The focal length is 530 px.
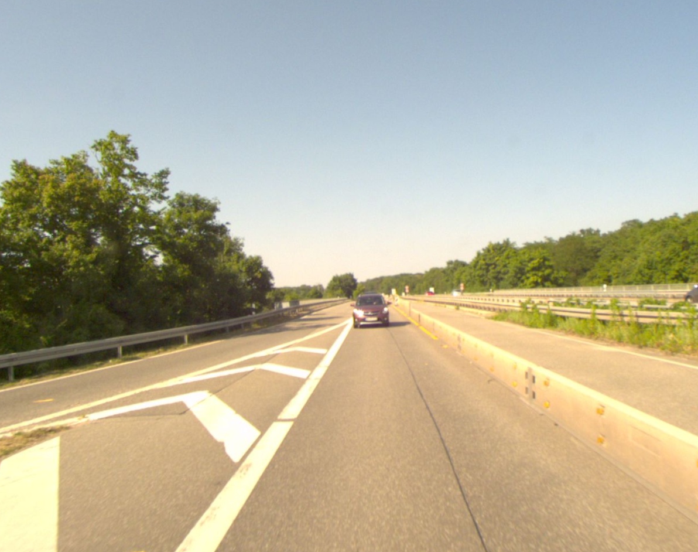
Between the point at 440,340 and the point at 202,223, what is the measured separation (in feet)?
58.6

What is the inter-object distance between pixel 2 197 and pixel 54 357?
27.4 feet

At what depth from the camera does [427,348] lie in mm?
15640

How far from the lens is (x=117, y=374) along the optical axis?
47.7 feet

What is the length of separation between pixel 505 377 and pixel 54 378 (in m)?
12.1

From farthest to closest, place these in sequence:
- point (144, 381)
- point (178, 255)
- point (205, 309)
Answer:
1. point (205, 309)
2. point (178, 255)
3. point (144, 381)

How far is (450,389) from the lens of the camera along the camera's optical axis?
9071 millimetres

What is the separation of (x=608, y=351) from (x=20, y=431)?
13.0 meters

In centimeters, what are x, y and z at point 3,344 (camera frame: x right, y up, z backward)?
(-1097, -222, -1749)

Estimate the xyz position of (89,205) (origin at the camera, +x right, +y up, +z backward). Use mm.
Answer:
(-10342, 2746, -22028)

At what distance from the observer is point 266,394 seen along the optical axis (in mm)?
9261

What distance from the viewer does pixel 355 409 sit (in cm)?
771

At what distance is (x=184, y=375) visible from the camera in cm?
1265

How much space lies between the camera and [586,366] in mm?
11258

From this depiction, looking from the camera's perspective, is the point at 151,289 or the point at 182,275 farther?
the point at 182,275

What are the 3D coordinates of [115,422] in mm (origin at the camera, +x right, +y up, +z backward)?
(-3332, -2101, -7717)

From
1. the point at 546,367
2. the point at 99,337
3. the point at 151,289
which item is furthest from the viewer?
the point at 151,289

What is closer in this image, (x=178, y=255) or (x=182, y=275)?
(x=178, y=255)

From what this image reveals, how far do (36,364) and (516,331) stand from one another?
636 inches

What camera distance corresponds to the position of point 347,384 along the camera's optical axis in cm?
991

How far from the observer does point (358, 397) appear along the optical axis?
336 inches

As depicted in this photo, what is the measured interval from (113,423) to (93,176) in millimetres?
17121

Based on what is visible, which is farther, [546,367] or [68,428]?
[546,367]
